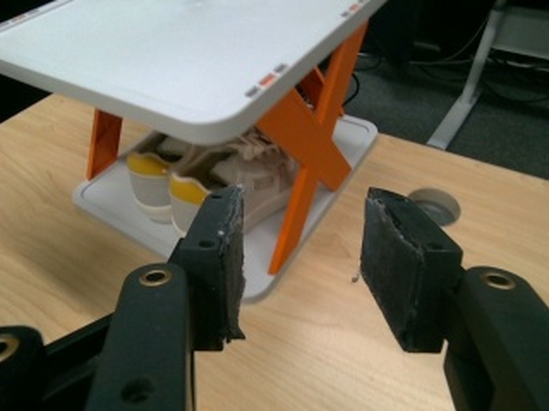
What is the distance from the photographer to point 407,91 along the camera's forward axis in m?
1.648

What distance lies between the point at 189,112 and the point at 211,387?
187 mm

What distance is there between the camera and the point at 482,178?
0.369 metres

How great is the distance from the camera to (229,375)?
0.849ft

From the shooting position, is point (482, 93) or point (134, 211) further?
point (482, 93)

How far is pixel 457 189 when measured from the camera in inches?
14.19

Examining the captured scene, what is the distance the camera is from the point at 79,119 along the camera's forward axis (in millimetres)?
493

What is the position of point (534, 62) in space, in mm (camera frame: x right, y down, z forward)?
(1162, -641, 1658)

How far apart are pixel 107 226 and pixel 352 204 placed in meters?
0.239

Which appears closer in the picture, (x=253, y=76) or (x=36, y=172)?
(x=253, y=76)

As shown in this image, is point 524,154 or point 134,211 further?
point 524,154

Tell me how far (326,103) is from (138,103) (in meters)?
0.133

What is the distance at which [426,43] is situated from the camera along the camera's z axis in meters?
1.782

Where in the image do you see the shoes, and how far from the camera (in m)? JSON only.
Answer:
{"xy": [194, 184], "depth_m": 0.280}

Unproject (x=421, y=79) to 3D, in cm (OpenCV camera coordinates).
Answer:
(67.1, -57.7, 170.3)

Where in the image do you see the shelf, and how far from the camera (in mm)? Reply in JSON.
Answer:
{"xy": [168, 52], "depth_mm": 230}

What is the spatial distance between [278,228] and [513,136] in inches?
56.29

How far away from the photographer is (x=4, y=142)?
47.1cm

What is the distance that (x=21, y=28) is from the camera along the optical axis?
10.82 inches
